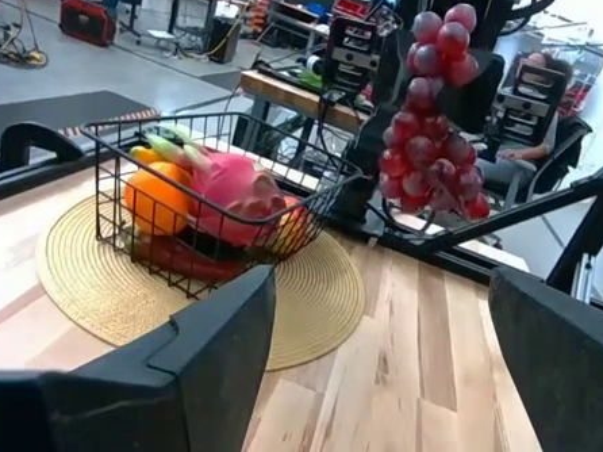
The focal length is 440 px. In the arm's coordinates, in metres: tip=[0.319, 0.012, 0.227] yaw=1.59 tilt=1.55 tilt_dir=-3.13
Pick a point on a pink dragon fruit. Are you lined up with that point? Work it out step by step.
Pink dragon fruit: pixel (234, 187)
Where the gripper would land if lowered vertically: below the picture
Error right in the picture ≈ -0.093 m
Error up in the picture ≈ 0.314 m
Picture right, in the arm's axes = (cos(yaw), sin(yaw)) = (cos(1.59), sin(1.59)) = (-0.019, 1.000)
Picture up, in the arm's axes = (-sin(yaw), cos(yaw)) = (-1.000, -0.019)
Move = error right × picture right + error up × picture up = -0.093 × (-0.019, 1.000) + 0.314 × (-1.000, -0.019) = (-0.312, -0.099) m
New position = tip + move = (0.319, 0.012) + (-0.312, -0.099) = (0.007, -0.087) m
Length of the move = √((-0.312)² + (-0.099)²) = 0.327 m
Lined up (within 0.02 m)? 0.327 ≥ 0.02, so no
